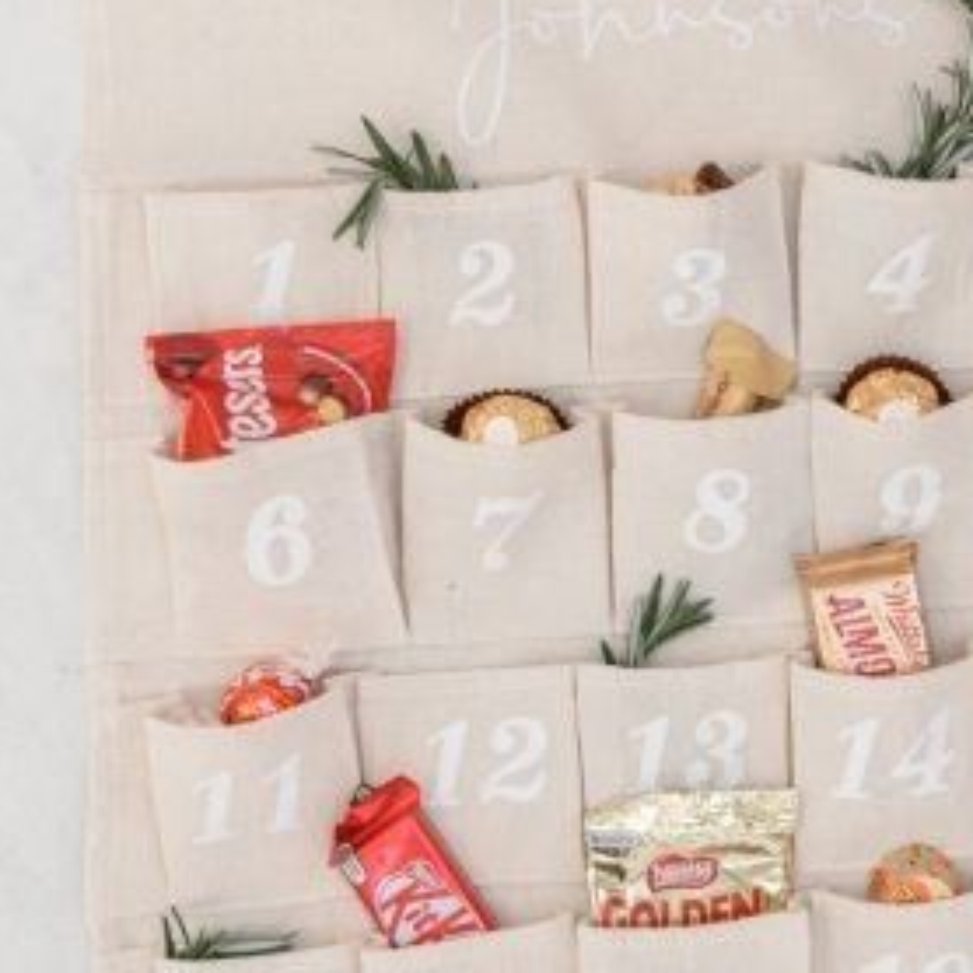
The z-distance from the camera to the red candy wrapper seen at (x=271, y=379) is 113.5 cm.
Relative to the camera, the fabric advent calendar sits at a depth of 114.5 cm.
